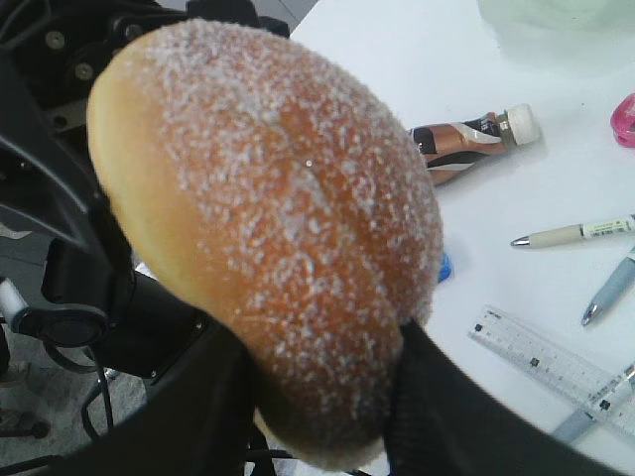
[INFO] range the bun at [269, 228] to the point at [162, 190] (cm): 2.1
[INFO] the point at [422, 15] depth value (cm): 60.8
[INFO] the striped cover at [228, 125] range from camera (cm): striped cover not visible
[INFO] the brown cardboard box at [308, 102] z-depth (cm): not in the image
